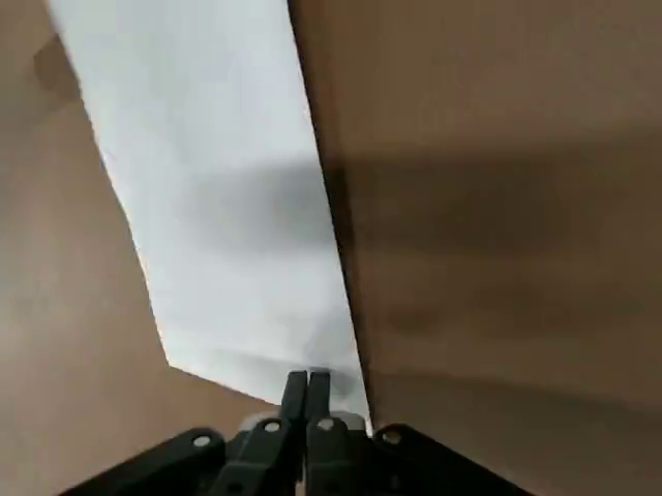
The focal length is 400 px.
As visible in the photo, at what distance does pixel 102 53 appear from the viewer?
17.8cm

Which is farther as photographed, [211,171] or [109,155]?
[109,155]

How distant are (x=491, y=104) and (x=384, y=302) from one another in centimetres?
6.8

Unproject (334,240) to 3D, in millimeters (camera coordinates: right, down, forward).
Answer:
(1, -3, 136)

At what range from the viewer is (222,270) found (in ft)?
0.562

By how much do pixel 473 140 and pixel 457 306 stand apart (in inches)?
1.88

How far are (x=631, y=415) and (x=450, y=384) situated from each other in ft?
0.153

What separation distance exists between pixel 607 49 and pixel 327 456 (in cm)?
10.8

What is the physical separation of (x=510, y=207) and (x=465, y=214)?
0.46 inches

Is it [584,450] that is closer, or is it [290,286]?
[584,450]

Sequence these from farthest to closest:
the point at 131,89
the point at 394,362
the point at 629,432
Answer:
the point at 131,89
the point at 394,362
the point at 629,432

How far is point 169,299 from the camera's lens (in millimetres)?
203

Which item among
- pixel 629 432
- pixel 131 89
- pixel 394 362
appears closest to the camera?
pixel 629 432

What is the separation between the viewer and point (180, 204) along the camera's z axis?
0.175 m

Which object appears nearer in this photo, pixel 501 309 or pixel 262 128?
pixel 501 309

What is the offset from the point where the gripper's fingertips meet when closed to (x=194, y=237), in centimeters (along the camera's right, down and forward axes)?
(-5.2, -6.0, 2.0)

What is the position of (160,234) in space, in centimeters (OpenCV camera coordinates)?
(-8.2, -0.8, 19.1)

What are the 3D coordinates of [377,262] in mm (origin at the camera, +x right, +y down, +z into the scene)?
(15, 4, 131)

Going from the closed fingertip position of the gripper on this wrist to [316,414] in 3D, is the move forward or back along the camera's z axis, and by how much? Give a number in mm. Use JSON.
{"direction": "back", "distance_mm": 36}

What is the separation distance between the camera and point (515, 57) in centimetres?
9.3

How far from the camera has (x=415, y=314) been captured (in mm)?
128

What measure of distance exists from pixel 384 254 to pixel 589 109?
0.066 metres

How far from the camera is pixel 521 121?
9.6 cm

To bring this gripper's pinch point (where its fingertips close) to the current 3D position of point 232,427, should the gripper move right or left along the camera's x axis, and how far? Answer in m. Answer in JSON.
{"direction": "left", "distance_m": 0.042}

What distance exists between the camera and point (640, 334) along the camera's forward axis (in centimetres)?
9.4

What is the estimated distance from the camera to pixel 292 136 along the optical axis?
133 millimetres

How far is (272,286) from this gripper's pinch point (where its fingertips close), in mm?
43
